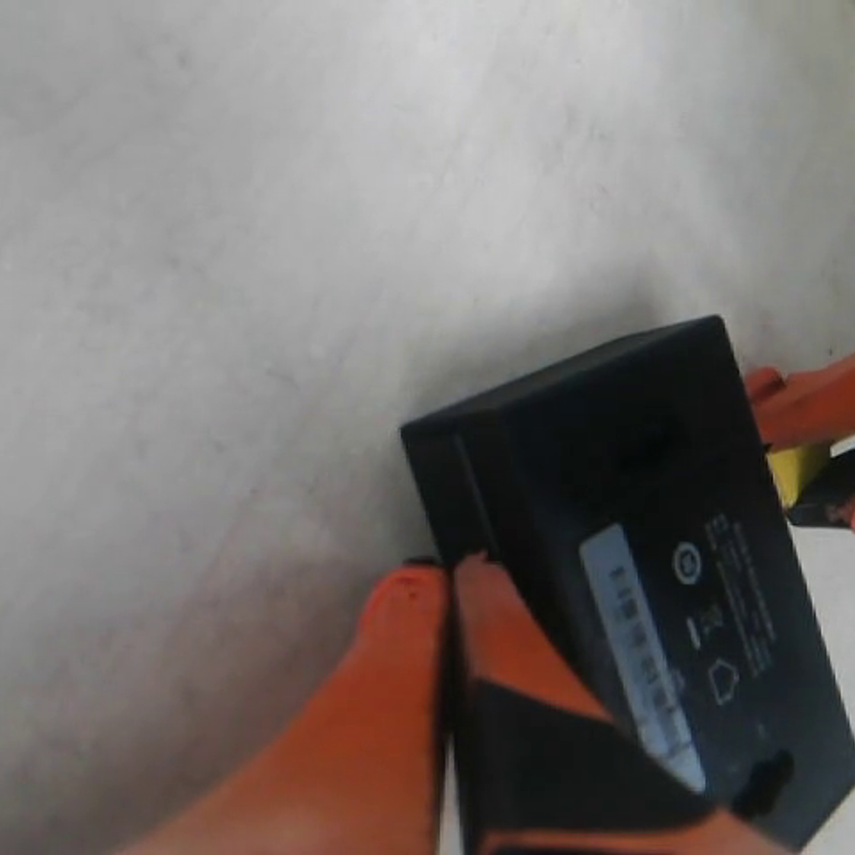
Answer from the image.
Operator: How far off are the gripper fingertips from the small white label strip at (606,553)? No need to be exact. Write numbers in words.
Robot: twenty-three millimetres
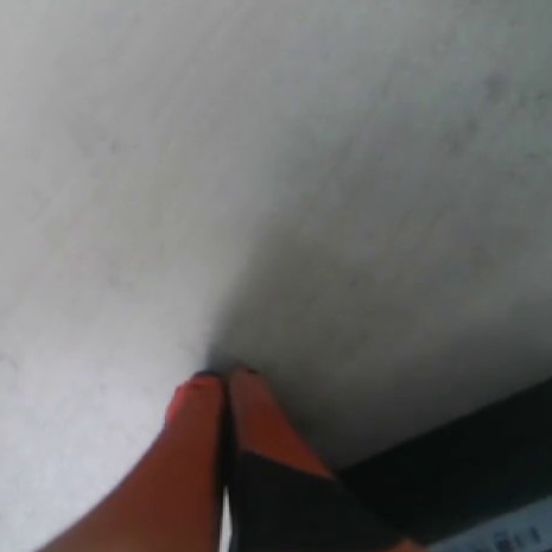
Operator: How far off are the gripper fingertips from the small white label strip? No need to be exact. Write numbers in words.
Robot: fifty-seven millimetres
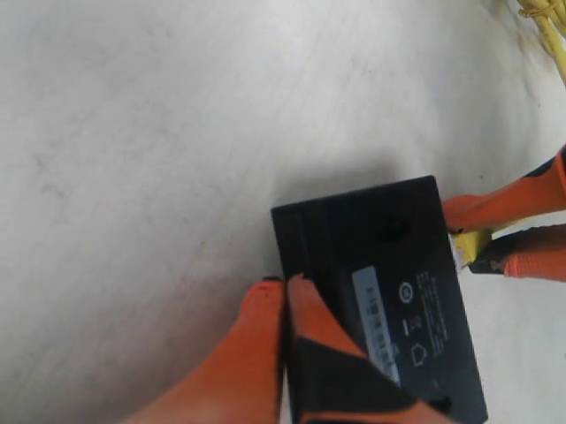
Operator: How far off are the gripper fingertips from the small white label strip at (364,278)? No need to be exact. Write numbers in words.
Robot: twenty-three millimetres
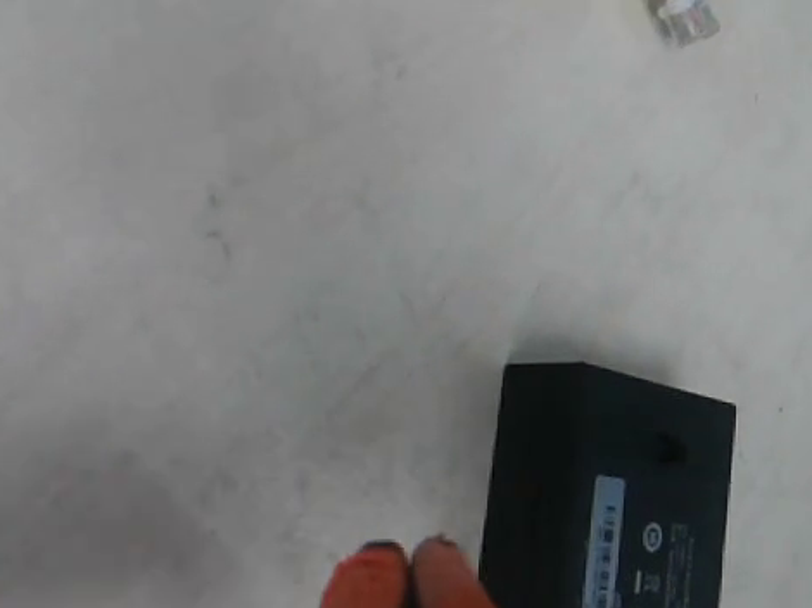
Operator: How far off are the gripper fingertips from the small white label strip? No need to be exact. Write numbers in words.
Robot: sixty-six millimetres
